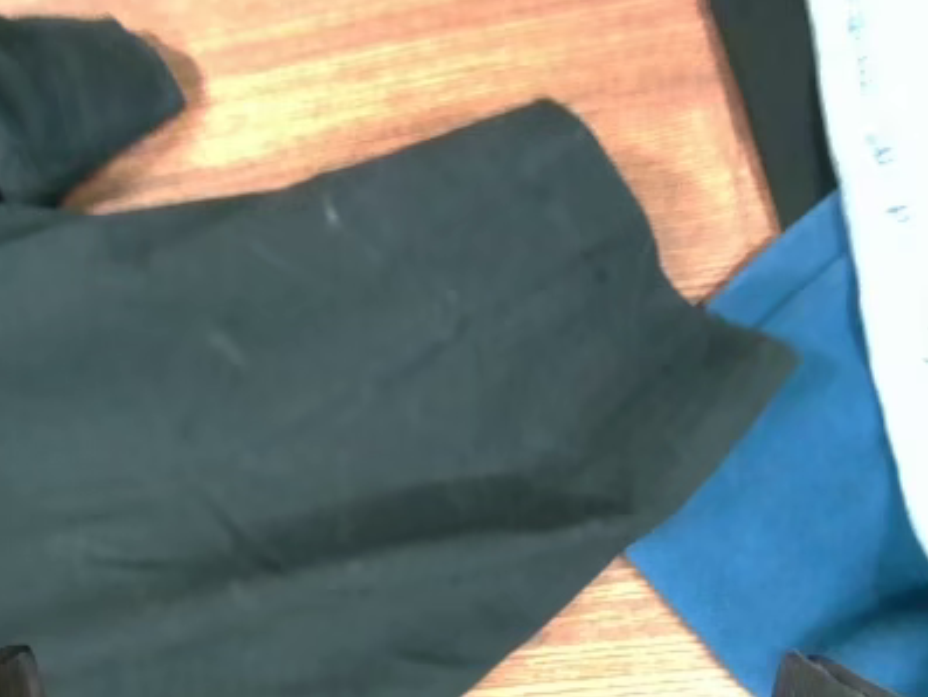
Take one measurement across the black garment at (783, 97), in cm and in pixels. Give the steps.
Real size ~ 2.7 cm
Endpoints: (745, 110), (816, 87)
Size in the image = sqrt((816 - 745)**2 + (110 - 87)**2) = 75 px
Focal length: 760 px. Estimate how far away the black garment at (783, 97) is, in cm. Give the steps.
Distance = focal length * real size / size in the image = 760 * 2.7 / 75 = 27.4 cm
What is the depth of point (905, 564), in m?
0.258
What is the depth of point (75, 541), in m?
0.285
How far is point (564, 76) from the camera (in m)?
0.290
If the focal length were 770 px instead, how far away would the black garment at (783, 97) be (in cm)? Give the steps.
Distance = focal length * real size / size in the image = 770 * 2.7 / 75 = 27.7 cm
